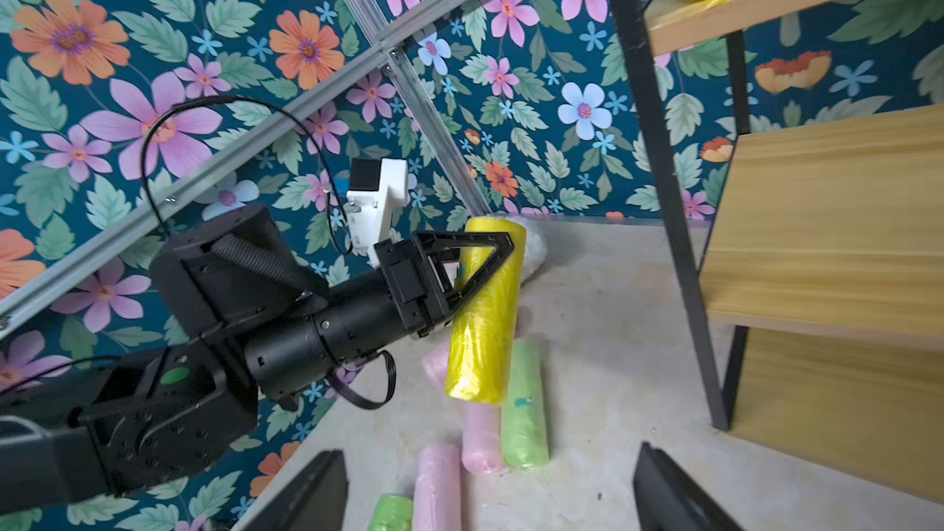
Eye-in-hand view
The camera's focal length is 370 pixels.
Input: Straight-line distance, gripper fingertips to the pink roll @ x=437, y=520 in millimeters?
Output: 342
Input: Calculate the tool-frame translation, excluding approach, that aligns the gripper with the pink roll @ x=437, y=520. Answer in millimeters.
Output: 45 to the left / 298 down
